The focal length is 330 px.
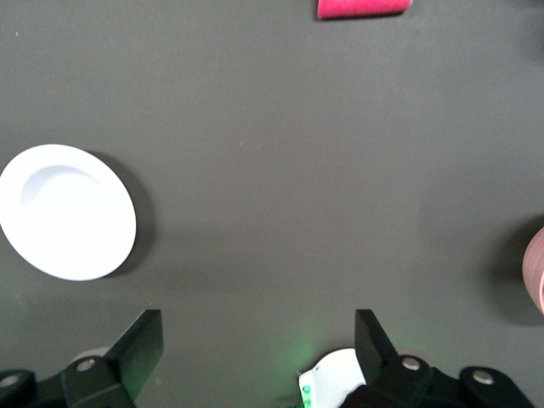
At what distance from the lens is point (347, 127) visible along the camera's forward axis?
48.3cm

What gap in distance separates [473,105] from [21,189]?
0.69 meters

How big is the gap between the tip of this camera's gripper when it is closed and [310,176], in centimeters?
36.3

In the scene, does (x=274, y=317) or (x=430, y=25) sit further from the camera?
(x=274, y=317)

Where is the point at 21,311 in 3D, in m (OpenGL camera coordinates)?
(-0.464, -0.195, -0.598)

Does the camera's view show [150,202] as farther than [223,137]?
Yes

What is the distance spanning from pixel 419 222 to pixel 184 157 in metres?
0.38

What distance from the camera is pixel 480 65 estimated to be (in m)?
0.45

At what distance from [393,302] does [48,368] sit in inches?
25.94

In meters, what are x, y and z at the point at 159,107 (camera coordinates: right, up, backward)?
(-0.171, 0.146, -0.488)

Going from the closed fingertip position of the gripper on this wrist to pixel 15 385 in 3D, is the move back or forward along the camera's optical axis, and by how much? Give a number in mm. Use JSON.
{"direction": "back", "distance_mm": 68}

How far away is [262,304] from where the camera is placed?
1.862 ft

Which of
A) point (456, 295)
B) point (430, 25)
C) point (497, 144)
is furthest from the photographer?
point (456, 295)

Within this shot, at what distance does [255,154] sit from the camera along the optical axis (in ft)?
1.64

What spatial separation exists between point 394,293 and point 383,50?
37.9 cm

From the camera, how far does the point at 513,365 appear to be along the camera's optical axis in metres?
0.57

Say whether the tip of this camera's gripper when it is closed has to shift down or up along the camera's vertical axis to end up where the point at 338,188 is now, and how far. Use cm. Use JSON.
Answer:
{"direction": "up", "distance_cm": 8.6}

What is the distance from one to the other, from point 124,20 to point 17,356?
0.64m

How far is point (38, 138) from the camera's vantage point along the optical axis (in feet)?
1.68

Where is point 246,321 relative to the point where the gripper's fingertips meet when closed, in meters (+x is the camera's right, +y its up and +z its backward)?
(-0.038, -0.145, -0.414)

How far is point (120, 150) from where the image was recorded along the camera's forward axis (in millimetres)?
509

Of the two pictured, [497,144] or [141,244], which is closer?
[497,144]

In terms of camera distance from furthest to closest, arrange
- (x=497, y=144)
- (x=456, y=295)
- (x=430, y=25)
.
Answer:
(x=456, y=295), (x=497, y=144), (x=430, y=25)

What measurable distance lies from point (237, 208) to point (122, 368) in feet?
1.35

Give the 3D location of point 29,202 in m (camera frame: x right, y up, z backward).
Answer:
(-0.390, 0.004, -0.518)

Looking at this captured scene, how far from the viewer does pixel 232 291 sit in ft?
1.85

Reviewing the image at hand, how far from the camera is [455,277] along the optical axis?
0.54 m
